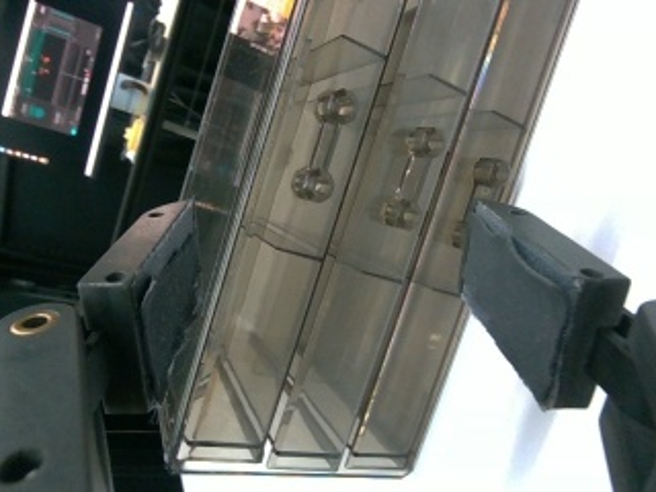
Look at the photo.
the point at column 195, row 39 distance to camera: 160 centimetres
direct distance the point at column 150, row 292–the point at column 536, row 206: 15 centimetres
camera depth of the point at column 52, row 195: 145 centimetres
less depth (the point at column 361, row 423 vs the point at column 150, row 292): the point at column 150, row 292
